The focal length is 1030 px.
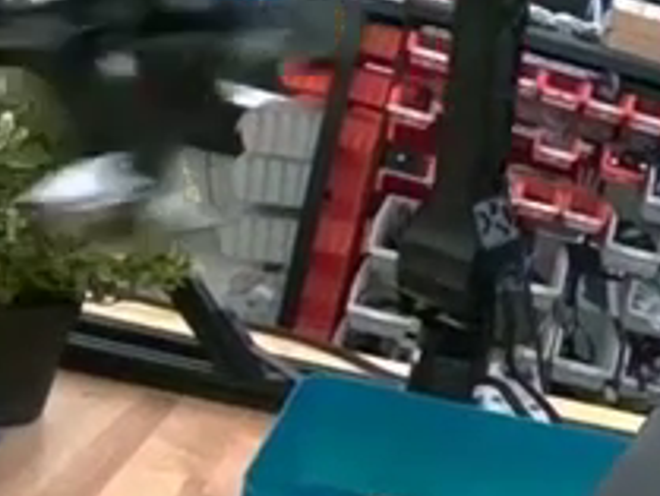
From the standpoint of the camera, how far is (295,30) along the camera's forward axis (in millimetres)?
431

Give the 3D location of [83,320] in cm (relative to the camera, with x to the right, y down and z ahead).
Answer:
(-16.5, 5.1, 78.2)

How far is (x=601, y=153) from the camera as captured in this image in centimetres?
224.2

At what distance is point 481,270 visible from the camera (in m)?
0.694

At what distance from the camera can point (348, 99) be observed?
9.005 ft

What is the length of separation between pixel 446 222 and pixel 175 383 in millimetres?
218

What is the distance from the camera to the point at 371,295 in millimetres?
2690

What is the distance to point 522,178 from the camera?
2.301 metres

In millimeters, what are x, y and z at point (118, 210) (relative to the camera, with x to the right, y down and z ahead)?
(-80, -15, 439)

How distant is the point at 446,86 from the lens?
0.682m

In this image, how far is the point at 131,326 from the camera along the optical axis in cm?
79.5

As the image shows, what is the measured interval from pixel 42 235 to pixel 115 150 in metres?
0.162

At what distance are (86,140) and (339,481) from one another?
0.278 m

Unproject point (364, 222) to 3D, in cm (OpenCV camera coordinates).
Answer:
(10.3, -6.7, 275.6)

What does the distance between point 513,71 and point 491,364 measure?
0.215 meters

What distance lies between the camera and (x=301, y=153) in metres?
2.822
